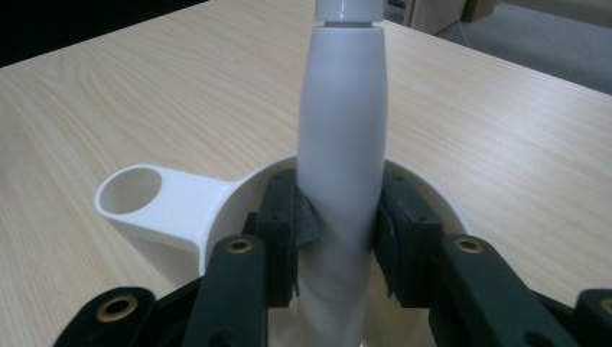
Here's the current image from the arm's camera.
Is pixel (145, 262) further back in the scene than the white cup holder located at (218, 210)? Return a boolean.
Answer: True
The white tube located at (342, 145) to the white cup holder located at (218, 210), how far (mm)? No need to be exact.
Answer: 41
Find the depth of the white tube located at (342, 145). Report lengths in mm. No need to be exact.
Answer: 78
From this vantage point, how far off is pixel (285, 171) (mm)? No need to be exact.
Answer: 93
How far is pixel (478, 168) from me, looking through this camera (mm)? No need to be exact.
Answer: 236
Taking pixel (559, 223) as the closer one, how much farther is pixel (468, 113) (mm)? No need to be exact.
Answer: 78
What's the distance from my viewpoint to pixel (120, 272) (mm)? No need to be exact.
Answer: 187
How far do you reckon pixel (355, 255) is from pixel (559, 223) (mm)? No need to be exact.
Answer: 190
